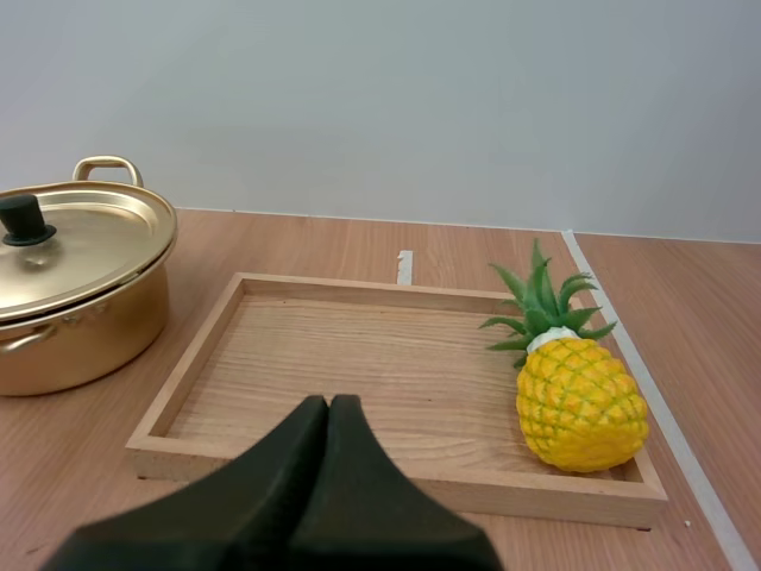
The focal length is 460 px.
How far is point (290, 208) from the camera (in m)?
0.49
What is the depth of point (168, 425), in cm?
25.1
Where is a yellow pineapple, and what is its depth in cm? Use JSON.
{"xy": [582, 399], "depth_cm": 21.0}
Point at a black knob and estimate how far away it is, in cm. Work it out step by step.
Position in the image: (23, 220)
Edge pixels: (24, 194), (31, 246)
Size in pixels = √((31 - 24)² + (246 - 194)²) = 52 px
Physical size ≈ 3.2 cm
Distance = focal length × physical size / size in pixels = 460 × 3.2 / 52 = 28.3 cm
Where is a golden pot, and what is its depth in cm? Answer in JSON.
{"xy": [67, 315], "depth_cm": 24.4}
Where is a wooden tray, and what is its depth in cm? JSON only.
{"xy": [357, 357], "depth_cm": 30.5}
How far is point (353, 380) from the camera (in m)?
0.29
